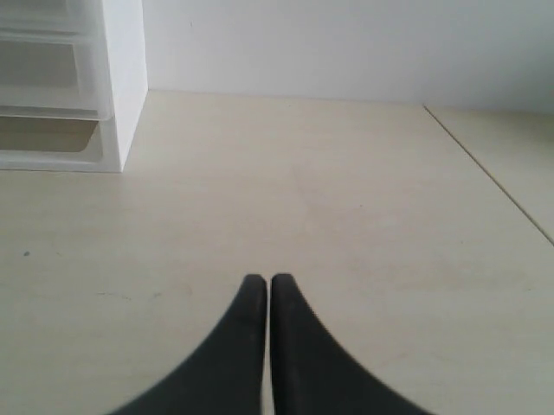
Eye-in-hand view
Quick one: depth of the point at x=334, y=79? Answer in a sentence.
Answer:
I'd say 69.7 cm.
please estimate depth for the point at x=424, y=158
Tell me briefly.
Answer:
Depth: 59.6 cm.
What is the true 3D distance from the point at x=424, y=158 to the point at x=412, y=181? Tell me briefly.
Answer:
Just about 7.5 cm.
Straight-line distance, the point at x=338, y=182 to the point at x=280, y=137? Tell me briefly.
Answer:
Around 12.3 cm.
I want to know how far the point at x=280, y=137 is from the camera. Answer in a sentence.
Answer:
It's 59.4 cm away.
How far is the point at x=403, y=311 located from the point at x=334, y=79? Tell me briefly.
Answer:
About 44.3 cm.
